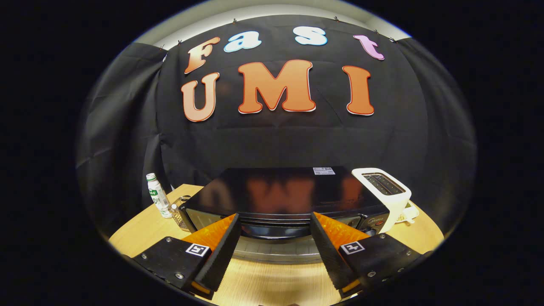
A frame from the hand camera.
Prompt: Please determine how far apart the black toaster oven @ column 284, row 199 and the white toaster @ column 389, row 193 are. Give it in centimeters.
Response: Best guess: 24.5cm.

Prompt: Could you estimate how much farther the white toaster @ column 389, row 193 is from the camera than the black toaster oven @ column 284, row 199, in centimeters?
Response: I'd say 3.5cm.

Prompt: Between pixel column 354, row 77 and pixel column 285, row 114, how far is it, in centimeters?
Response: Estimated: 39.7cm.

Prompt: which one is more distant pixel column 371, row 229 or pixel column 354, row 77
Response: That would be pixel column 354, row 77.

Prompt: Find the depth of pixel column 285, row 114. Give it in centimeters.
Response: Maybe 56.1cm.

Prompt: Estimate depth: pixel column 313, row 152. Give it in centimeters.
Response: Close to 58.9cm.

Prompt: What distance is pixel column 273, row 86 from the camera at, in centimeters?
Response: I'd say 52.7cm.

